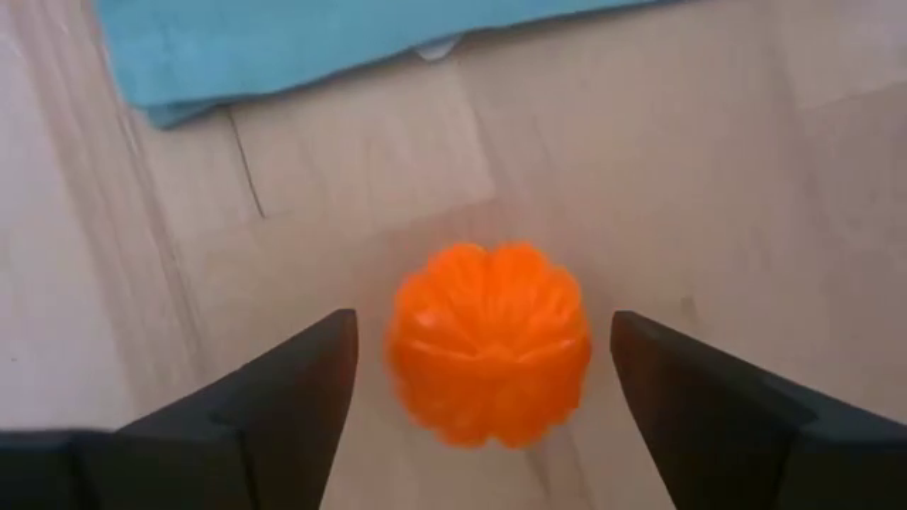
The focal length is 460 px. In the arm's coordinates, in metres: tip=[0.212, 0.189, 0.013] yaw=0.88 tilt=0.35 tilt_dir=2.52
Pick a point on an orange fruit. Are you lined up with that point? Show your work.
Orange fruit: pixel (489, 340)
Spot straight below the gripper: (497, 331)
Offset right in the image ≈ -0.002 m
Offset up in the image ≈ -0.001 m
Image right, in the arm's axes = (cos(yaw), sin(yaw)) = (cos(0.88), sin(0.88)) = (0.637, 0.771)
Image up, in the arm's axes = (-sin(yaw), cos(yaw)) = (-0.771, 0.637)
Move = offset right · image right + offset up · image up = -0.002 · (0.637, 0.771) + (-0.001) · (-0.771, 0.637) = (-0.001, -0.002) m
New position = tip + move = (0.212, 0.189) + (-0.001, -0.002) = (0.211, 0.187) m
Length of the move = √((-0.001)² + (-0.002)²) = 0.002 m
Lined up (within 0.02 m)? 0.002 < 0.02, so yes
